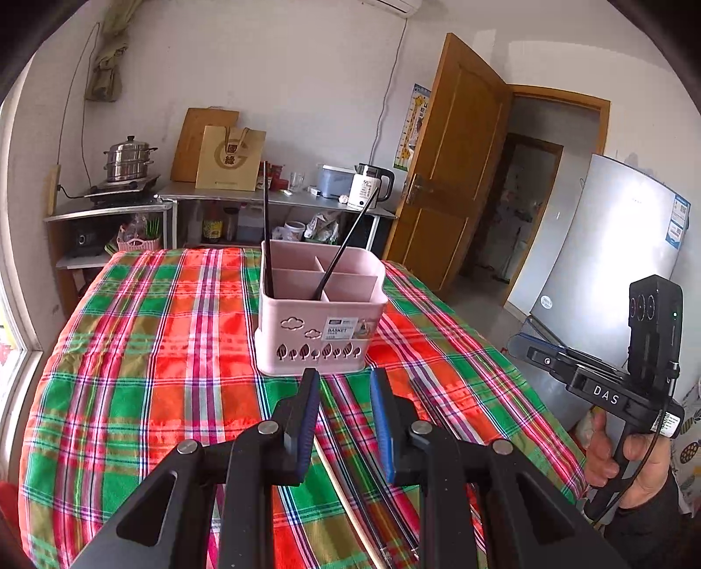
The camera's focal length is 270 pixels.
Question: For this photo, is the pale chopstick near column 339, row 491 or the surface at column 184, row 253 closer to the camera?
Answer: The pale chopstick near column 339, row 491

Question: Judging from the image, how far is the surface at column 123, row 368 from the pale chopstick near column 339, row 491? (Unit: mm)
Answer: Around 285 millimeters

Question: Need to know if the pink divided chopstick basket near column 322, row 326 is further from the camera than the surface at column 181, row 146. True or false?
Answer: False

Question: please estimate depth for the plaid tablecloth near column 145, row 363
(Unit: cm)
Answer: Around 25.8 centimeters

